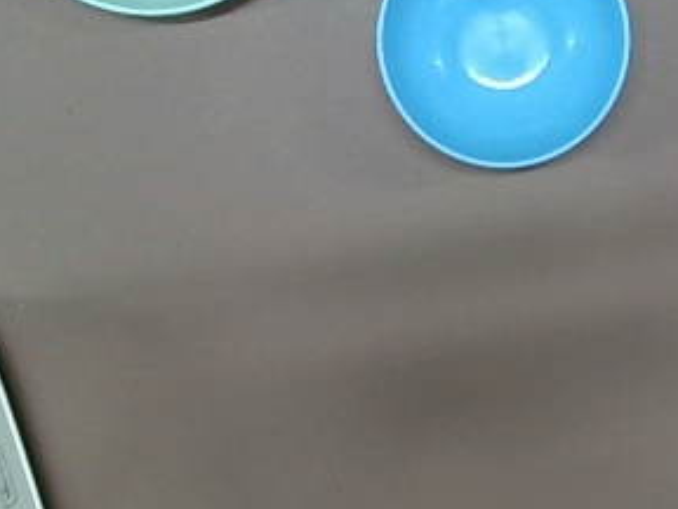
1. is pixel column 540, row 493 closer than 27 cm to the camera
no
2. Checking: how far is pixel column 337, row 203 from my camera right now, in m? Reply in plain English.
The camera is separated from pixel column 337, row 203 by 0.562 m.
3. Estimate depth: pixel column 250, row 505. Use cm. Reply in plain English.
From the viewpoint of this photo, pixel column 250, row 505 is 61.4 cm away.
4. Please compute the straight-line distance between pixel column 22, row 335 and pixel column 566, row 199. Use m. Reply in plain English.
The actual distance between pixel column 22, row 335 and pixel column 566, row 199 is close to 0.352 m.
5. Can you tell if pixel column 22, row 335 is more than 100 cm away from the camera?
no
